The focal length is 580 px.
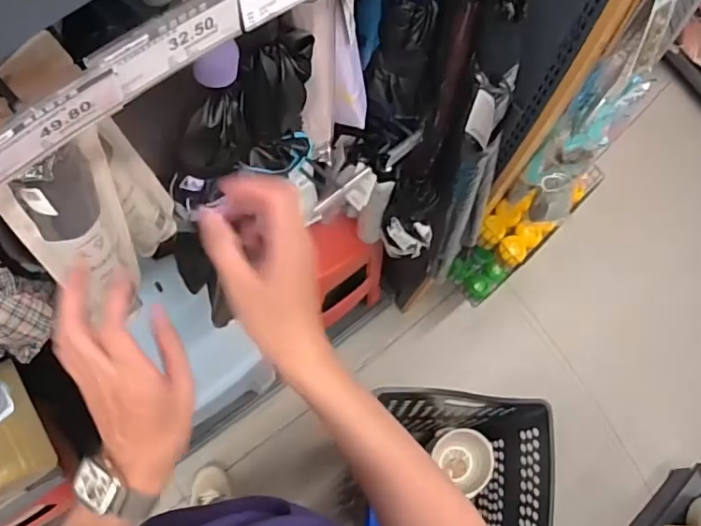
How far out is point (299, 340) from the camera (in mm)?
441

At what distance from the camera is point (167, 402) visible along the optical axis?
0.398 meters

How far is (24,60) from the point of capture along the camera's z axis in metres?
0.331

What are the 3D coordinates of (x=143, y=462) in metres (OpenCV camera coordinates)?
(-0.152, 0.152, 0.396)

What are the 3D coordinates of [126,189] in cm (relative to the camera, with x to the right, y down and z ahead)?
(-19.6, -6.8, 48.4)

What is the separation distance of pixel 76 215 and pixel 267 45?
0.750 feet

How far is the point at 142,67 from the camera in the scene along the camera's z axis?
300mm

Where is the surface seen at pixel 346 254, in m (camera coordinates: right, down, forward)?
(-0.007, -0.016, 1.163)

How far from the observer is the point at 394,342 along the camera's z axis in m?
1.747

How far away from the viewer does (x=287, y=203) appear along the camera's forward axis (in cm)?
44.3

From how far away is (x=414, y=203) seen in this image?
0.934 m

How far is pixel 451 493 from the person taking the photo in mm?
428

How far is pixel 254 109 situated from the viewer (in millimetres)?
528
